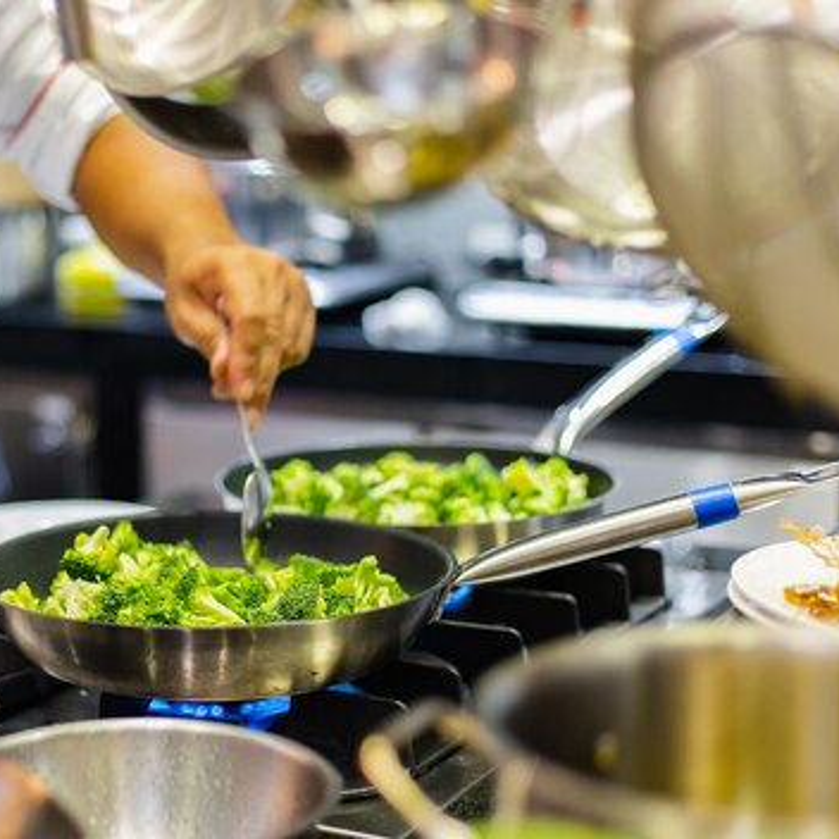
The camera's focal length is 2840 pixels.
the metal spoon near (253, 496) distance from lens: 5.8 ft
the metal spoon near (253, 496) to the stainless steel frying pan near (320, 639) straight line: 0.9 ft
